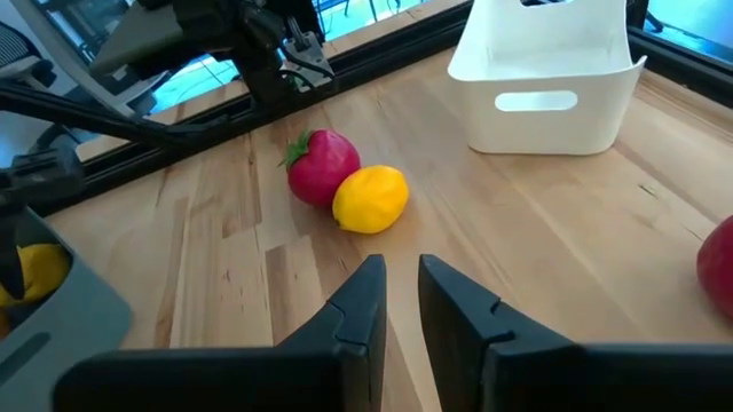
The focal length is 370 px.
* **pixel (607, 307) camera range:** 22.5 cm
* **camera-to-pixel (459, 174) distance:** 33.5 cm
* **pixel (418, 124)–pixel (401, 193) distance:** 13.1 cm
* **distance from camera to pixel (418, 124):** 40.3 cm
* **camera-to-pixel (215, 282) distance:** 32.9 cm
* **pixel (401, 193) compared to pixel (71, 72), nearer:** Pixel (401, 193)
